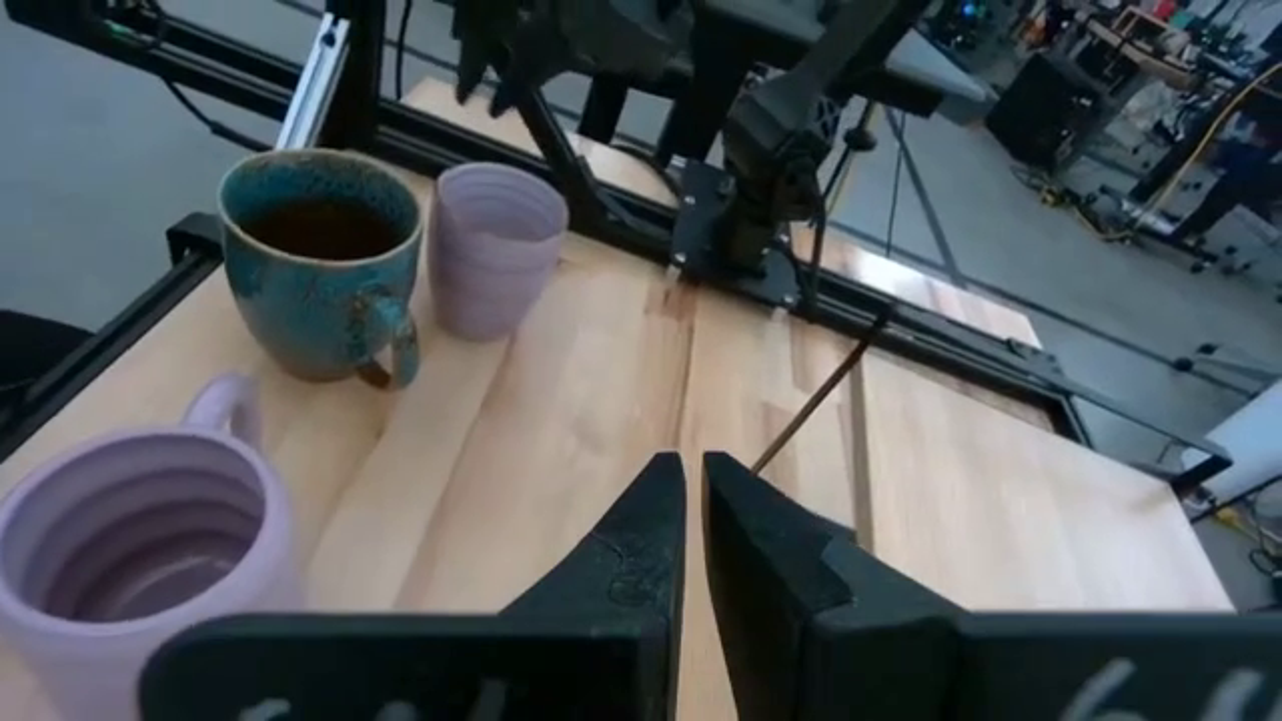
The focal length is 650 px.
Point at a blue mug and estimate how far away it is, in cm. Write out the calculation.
Location: (323, 217)
Edges: (315, 379), (322, 150)
Apparent span = √((322 − 315)² + (379 − 150)²) = 229 px
True span ≈ 13.1 cm
Depth = focal length × true span ÷ apparent span = 650 × 13.1 ÷ 229 = 37.2 cm
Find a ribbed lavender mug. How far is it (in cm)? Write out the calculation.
Location: (501, 213)
Edges: (468, 337), (510, 170)
Apparent span = √((510 − 468)² + (337 − 170)²) = 172 px
True span ≈ 11.6 cm
Depth = focal length × true span ÷ apparent span = 650 × 11.6 ÷ 172 = 43.8 cm
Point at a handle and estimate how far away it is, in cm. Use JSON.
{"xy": [381, 309], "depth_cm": 32.1}
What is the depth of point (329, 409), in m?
0.39
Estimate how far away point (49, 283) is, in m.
1.35
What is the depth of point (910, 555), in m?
0.26
